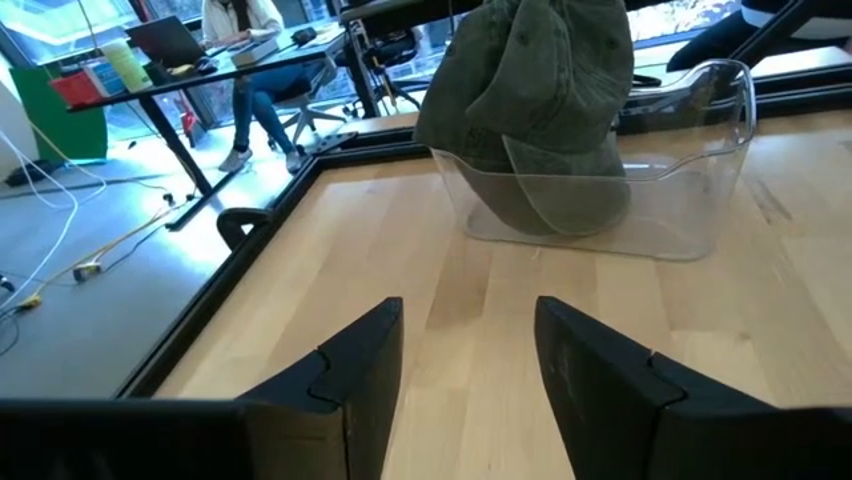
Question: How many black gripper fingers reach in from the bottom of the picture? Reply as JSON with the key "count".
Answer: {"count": 2}

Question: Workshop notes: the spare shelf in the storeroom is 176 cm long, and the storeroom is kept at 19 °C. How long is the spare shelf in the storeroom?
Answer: The spare shelf is 176 cm long.

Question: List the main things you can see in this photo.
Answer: cap, clear plastic bin, wooden tabletop, desk, laptop, seated person, cables

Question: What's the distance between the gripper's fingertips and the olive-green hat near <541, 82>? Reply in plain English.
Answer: roughly 25.7cm

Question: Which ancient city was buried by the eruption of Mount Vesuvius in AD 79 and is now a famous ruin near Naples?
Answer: Pompeii

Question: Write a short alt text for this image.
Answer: Green cap in a clear bin on a wooden table

